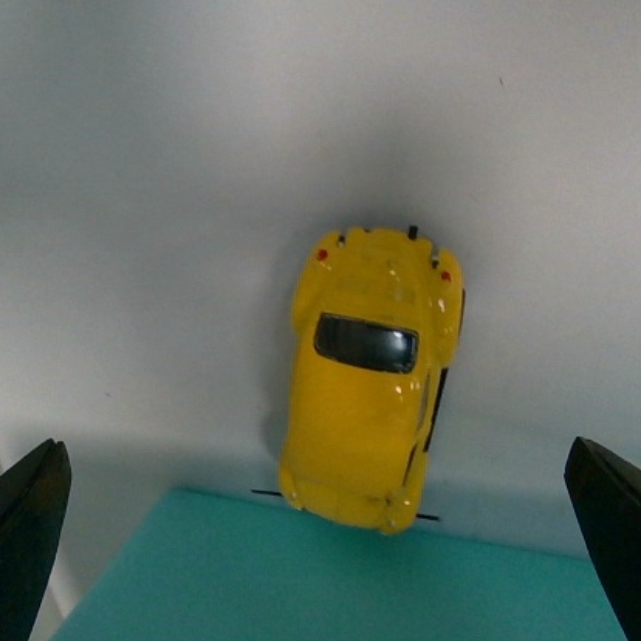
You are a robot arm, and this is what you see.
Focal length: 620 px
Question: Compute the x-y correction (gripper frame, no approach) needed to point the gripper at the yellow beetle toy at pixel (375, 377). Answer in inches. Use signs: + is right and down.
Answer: (0.9, 0.8)

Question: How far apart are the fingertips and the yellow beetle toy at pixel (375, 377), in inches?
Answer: 2.2

